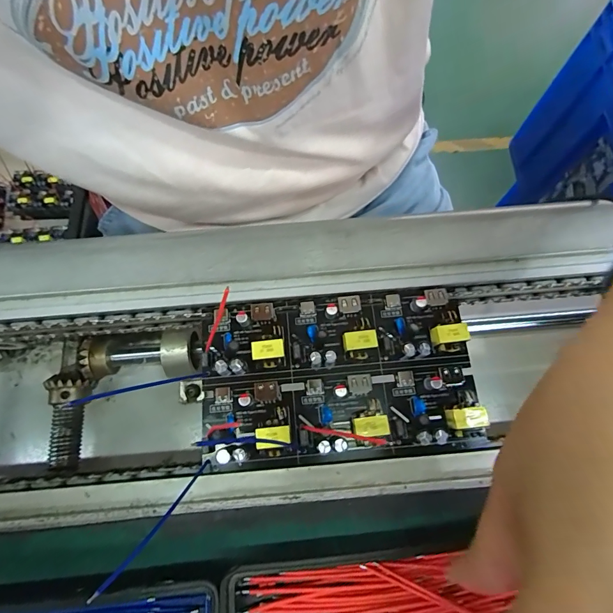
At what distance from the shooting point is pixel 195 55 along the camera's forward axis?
7.51 inches

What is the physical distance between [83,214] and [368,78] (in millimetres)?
617

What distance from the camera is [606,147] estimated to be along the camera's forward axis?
53.9cm

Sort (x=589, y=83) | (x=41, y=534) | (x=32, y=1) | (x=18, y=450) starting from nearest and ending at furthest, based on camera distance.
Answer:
(x=32, y=1) < (x=41, y=534) < (x=18, y=450) < (x=589, y=83)

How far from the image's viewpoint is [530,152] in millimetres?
708

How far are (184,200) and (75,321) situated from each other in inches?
4.53

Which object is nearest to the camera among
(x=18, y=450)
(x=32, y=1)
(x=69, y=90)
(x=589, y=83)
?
(x=32, y=1)

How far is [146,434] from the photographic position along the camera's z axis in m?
0.30

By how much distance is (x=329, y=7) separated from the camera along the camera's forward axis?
0.17 meters

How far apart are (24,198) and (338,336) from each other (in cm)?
79.7

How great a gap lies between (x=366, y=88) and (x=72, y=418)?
0.30m

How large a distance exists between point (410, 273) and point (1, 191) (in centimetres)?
90.2

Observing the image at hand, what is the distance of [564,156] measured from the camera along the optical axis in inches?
24.55

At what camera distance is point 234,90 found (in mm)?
203

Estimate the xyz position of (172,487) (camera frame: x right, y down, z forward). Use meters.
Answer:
(-0.069, 0.093, 0.191)

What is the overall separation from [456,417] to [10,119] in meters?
0.29

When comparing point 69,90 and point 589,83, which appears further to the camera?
point 589,83

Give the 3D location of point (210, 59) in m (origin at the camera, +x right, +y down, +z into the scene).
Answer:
(-0.050, -0.128, 0.191)

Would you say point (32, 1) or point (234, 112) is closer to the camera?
point (32, 1)

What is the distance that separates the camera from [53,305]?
0.719 ft

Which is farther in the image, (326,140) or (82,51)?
(326,140)

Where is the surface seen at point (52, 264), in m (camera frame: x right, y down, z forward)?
(-0.156, -0.026, 0.226)

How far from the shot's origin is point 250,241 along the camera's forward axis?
0.22 metres
